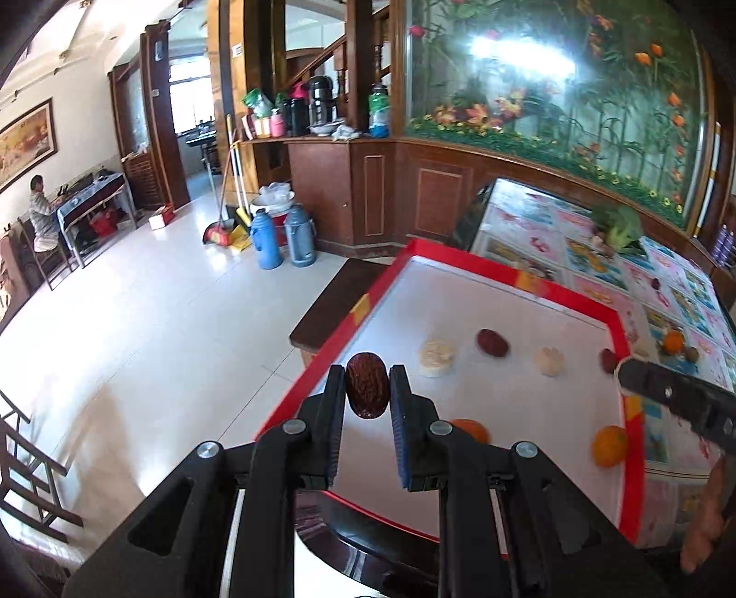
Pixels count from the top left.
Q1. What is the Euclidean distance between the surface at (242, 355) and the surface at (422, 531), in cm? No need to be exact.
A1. About 115 cm.

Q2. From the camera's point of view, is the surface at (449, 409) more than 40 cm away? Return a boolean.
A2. False

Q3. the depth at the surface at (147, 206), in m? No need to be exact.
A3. About 2.68 m.

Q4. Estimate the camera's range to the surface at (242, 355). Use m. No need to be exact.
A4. About 1.12 m.

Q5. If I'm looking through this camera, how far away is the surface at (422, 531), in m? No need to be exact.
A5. About 0.12 m.

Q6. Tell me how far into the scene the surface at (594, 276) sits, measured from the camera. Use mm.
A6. About 322 mm.

